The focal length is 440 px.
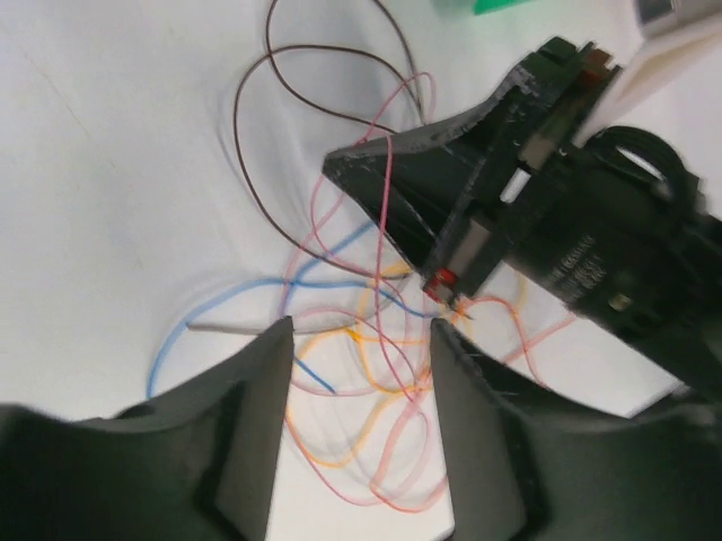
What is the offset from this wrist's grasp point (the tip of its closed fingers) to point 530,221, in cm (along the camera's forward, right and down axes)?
(0.2, 5.9, -3.6)

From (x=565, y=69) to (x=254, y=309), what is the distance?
0.679 ft

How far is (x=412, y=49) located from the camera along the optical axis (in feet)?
0.91

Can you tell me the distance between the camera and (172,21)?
0.23 m

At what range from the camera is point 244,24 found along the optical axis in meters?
0.24

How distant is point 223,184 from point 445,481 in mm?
279

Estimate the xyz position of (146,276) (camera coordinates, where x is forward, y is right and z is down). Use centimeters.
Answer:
(24.9, -12.4, 0.2)

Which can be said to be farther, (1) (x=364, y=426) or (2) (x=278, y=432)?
(1) (x=364, y=426)

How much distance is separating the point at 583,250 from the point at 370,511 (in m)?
0.27

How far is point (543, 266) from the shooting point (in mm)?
169

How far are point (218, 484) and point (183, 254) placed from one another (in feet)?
0.67

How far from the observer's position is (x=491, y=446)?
0.247ft

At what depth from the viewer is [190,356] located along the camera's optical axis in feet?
0.87

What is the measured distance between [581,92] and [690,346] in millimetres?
95

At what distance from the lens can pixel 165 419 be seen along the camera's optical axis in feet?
0.22

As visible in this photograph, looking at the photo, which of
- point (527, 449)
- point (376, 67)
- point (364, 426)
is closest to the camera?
point (527, 449)

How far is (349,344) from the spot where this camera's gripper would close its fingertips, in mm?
153

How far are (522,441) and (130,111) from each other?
0.822 feet

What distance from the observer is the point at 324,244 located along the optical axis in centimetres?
28.1

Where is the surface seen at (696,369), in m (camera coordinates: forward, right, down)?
(0.154, 0.117, 0.034)

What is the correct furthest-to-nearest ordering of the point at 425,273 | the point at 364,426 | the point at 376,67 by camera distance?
1. the point at 364,426
2. the point at 376,67
3. the point at 425,273

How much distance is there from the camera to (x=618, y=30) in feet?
1.07

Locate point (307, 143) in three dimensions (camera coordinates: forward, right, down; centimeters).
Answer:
(26.6, -3.5, -7.9)

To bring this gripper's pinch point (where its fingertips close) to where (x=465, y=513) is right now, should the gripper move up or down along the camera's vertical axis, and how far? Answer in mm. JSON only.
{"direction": "down", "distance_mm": 35}

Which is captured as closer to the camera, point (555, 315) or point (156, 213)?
point (156, 213)

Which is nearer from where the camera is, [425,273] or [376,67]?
[425,273]

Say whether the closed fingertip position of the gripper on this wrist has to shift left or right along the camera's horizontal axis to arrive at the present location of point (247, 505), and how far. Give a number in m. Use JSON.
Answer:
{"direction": "left", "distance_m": 0.022}
